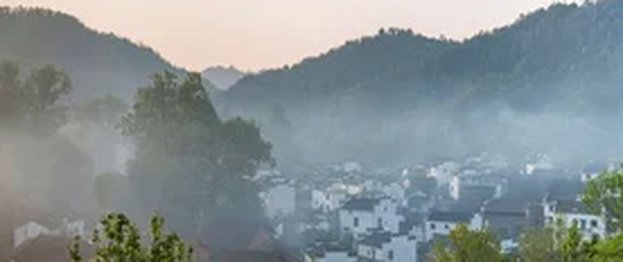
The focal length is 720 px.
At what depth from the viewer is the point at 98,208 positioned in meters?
58.3

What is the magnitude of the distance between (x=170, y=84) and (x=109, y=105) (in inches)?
966

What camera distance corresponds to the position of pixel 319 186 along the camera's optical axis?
7730 cm

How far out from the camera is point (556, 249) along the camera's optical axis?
2763 centimetres

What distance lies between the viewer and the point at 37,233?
46.1 meters

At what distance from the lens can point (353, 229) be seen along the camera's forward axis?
60344mm

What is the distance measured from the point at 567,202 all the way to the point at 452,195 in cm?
2596

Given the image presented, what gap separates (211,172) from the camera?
5444cm

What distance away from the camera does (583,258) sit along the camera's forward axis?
60.6 ft

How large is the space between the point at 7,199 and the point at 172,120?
1329 cm

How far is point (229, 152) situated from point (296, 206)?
795 inches

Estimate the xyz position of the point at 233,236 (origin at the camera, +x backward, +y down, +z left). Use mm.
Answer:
(-52146, 7505, 5439)

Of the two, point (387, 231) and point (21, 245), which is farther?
point (387, 231)

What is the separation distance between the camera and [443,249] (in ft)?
55.4

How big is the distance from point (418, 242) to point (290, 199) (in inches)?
884

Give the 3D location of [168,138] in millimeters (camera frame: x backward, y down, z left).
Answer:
(-54304, 566, 10490)

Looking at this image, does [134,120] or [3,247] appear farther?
[134,120]

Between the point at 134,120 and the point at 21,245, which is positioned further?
the point at 134,120

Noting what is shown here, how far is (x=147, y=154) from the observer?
54720mm

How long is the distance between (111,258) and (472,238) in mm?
10148

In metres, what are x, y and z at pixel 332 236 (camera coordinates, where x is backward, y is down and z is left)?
(-57.68, 8.41, -1.85)
